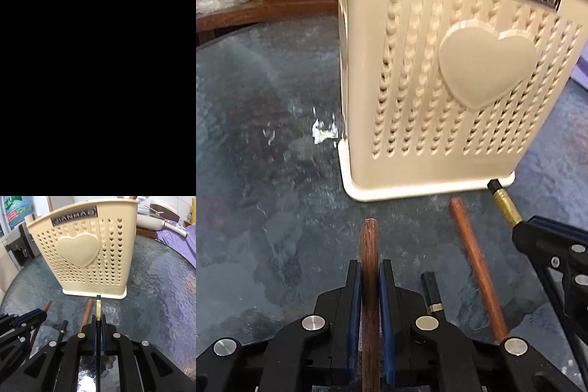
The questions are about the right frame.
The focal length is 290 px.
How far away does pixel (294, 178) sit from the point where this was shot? 7.7 in
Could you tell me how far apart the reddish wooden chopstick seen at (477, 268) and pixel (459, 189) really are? 2.4 in
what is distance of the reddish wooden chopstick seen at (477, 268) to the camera 6.5 in
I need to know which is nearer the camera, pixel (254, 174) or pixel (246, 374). pixel (246, 374)
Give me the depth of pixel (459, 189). 8.0 in
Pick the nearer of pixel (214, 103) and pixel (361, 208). pixel (361, 208)
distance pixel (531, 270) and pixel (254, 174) 8.1 in
